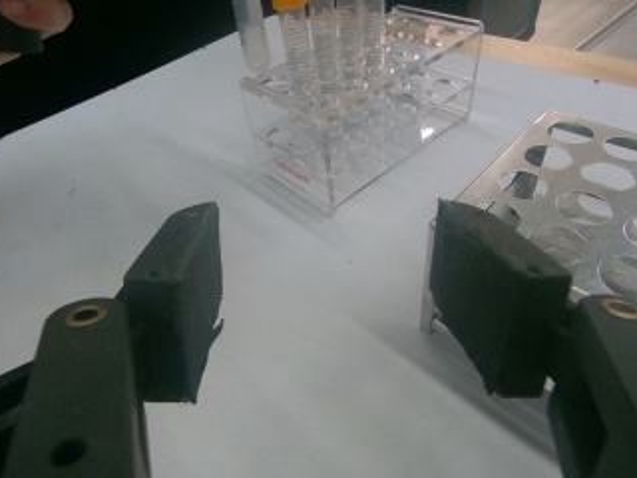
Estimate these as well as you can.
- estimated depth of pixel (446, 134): 33.6 centimeters
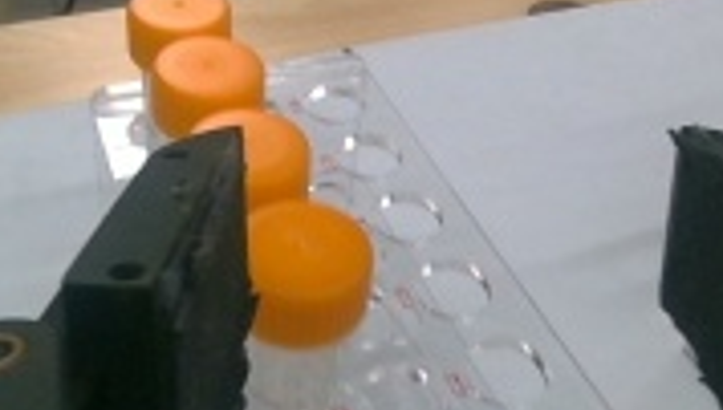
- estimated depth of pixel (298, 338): 12.6 centimeters
